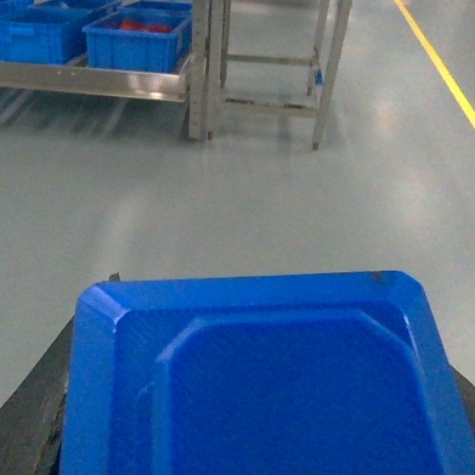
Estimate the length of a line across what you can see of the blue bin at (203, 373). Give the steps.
Actual span ≈ 5.1 cm
Endpoints: (69, 373), (451, 373)
Span in pixels = 451 − 69 = 382 px
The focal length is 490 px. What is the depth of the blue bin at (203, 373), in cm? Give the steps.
Distance from the camera = focal length × actual span / span in pixels = 490 × 5.1 / 382 = 6.5 cm
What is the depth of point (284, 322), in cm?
6.2
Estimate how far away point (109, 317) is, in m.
0.063
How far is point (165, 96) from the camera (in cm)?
191.6
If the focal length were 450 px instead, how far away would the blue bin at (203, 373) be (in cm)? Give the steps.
Distance from the camera = focal length × actual span / span in pixels = 450 × 5.1 / 382 = 6.0 cm
